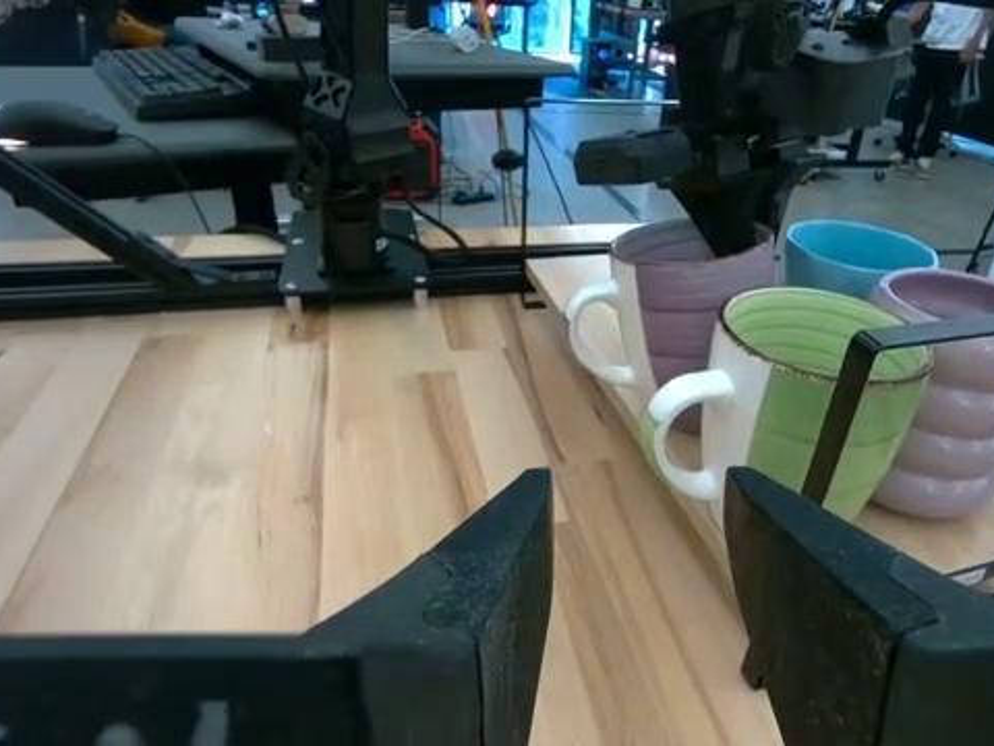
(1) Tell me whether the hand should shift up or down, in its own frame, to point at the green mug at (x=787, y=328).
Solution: down
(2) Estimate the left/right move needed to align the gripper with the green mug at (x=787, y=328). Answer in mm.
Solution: 81 mm to the right
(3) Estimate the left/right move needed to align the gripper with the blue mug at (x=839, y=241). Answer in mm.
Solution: 150 mm to the right
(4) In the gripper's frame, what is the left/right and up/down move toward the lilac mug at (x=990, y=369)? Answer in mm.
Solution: 165 mm to the right, 43 mm down
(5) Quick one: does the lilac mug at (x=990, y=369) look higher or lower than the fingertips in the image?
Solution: higher
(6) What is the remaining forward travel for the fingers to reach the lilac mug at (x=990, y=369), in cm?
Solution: 17.4 cm
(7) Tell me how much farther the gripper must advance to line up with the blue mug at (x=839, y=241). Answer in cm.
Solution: 32.7 cm
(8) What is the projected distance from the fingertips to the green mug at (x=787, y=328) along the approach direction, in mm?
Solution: 195 mm
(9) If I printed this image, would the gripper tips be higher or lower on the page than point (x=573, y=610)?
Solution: higher
